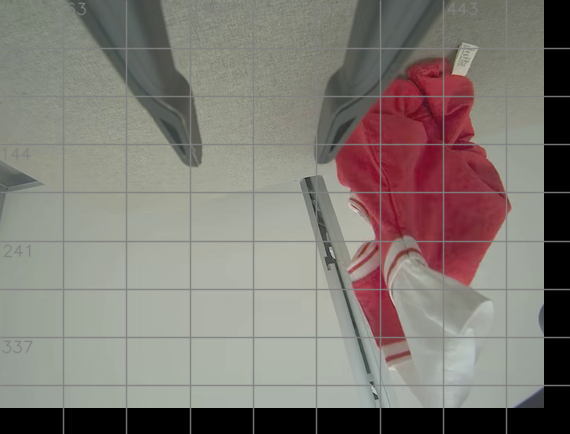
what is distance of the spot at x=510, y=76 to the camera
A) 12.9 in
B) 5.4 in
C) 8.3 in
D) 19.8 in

A)

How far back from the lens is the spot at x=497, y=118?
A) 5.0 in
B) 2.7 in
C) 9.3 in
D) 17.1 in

D)

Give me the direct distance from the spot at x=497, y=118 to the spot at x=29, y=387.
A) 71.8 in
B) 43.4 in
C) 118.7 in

B)

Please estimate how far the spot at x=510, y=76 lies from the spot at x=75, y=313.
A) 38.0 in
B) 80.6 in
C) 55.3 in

A)

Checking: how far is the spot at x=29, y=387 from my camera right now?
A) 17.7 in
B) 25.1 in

B)

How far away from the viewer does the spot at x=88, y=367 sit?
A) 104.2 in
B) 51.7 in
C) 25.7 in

C)

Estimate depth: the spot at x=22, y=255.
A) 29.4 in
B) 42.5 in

A)

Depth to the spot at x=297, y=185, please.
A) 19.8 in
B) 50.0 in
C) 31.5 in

C)

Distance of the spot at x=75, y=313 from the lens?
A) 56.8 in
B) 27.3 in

B)

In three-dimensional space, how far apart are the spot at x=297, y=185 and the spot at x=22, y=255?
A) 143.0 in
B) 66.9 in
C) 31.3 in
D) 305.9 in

C)

